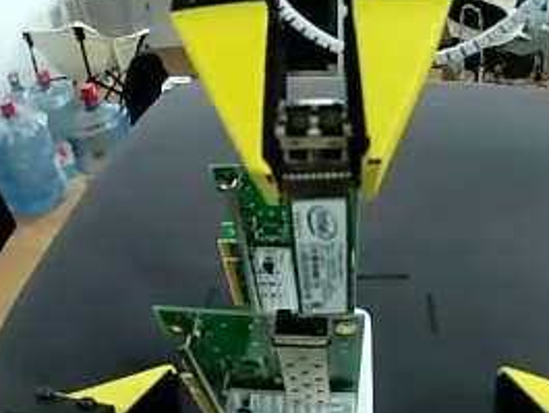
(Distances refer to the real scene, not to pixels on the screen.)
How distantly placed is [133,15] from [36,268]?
9.946ft

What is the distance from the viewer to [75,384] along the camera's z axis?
0.27m

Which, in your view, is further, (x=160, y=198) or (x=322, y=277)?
(x=160, y=198)

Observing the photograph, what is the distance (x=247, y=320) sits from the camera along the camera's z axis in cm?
12.9

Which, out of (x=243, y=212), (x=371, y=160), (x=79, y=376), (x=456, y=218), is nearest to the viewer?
(x=371, y=160)

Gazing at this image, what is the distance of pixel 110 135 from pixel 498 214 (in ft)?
4.61

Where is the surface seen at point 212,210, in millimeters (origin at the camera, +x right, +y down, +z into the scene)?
(-58, 4, 406)

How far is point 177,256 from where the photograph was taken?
363mm

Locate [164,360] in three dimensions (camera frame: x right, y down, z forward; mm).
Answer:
(-79, 105, 284)

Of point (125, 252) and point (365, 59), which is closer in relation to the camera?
point (365, 59)

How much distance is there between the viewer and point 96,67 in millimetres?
1900

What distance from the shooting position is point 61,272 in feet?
1.18

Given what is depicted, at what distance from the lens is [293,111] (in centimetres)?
10.5

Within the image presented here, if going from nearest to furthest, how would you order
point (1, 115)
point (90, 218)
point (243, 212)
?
1. point (243, 212)
2. point (90, 218)
3. point (1, 115)

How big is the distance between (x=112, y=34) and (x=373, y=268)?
310.8cm

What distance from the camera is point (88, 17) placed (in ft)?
8.30

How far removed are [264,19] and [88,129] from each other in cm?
151.0

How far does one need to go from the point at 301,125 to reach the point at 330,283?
0.04 meters

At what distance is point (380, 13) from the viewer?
4.30 inches

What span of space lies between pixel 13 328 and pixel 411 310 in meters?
0.32

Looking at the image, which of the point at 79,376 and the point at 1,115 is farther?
the point at 1,115

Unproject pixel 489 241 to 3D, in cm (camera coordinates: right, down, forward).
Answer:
(18.2, 3.0, 33.6)

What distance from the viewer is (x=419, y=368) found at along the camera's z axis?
0.26 metres
